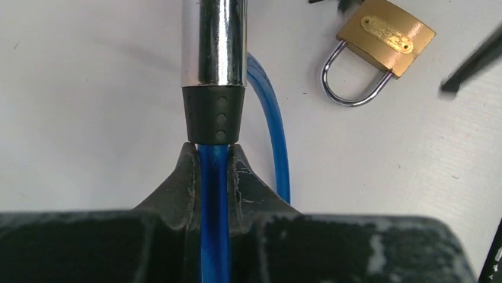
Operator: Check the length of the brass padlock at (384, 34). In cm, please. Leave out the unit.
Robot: 9.8
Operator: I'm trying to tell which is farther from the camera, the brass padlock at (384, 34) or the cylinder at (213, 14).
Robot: brass padlock
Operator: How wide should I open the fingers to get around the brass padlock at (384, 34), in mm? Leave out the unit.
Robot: 65
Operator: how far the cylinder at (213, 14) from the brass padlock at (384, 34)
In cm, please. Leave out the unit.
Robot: 23.1
